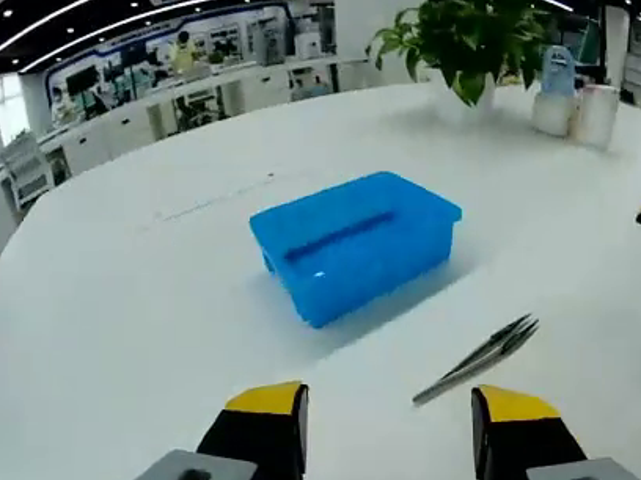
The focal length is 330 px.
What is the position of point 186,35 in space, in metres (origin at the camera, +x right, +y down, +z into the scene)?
(-2.259, -3.040, 4.128)

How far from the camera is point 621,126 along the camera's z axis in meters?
0.64

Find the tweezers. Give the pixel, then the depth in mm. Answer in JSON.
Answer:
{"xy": [478, 358], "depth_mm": 215}

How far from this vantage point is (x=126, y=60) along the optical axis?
387.0cm

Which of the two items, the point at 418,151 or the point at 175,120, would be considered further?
the point at 175,120

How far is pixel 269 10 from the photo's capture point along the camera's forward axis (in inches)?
172.56

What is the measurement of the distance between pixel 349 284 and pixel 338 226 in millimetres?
118

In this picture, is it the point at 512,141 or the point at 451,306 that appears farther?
the point at 512,141

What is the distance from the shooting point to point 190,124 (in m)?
4.38

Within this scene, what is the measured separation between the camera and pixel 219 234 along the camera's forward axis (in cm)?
41.5

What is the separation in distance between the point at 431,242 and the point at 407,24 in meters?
0.58

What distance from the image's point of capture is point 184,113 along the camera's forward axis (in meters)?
4.28

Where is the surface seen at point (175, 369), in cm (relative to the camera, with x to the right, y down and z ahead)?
(-13.0, 11.0, 25.3)

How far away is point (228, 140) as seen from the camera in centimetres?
76.7

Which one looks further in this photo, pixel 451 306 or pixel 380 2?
pixel 380 2

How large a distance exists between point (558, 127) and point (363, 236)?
0.57m

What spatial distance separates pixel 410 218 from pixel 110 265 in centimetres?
40.2

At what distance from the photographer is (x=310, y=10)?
4.37m
